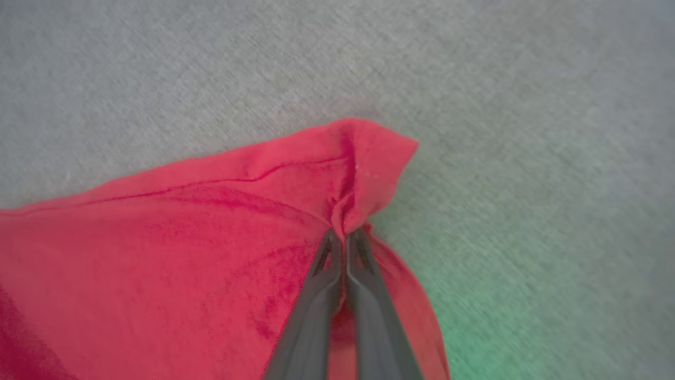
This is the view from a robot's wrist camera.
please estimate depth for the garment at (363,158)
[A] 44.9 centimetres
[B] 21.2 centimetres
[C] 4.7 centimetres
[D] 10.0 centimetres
D
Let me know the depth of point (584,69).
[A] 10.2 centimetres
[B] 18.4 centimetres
A
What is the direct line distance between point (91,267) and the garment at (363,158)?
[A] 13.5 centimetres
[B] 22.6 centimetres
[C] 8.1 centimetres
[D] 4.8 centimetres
A
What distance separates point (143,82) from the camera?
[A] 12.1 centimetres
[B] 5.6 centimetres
A
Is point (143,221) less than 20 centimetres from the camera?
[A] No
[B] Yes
B
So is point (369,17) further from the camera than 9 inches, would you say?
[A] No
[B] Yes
A
